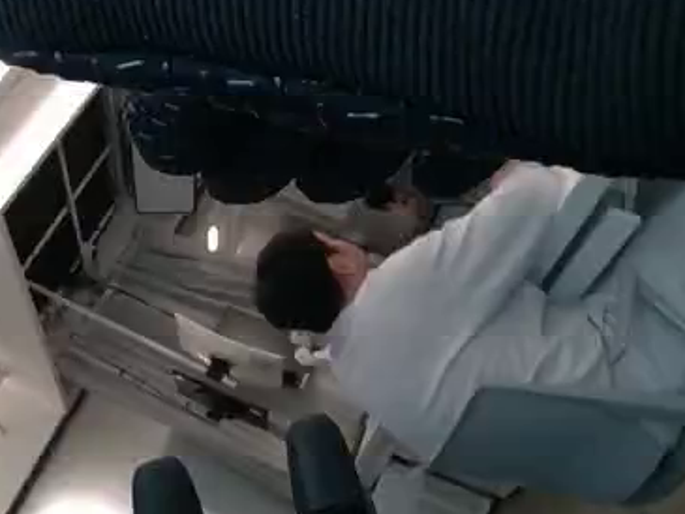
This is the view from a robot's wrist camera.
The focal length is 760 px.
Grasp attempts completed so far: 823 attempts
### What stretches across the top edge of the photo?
Dark blue ribbed material

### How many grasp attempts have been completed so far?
823 attempts

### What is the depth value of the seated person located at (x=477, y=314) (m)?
Around 1.36 m

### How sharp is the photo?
It is soft and somewhat blurry, with little fine detail.

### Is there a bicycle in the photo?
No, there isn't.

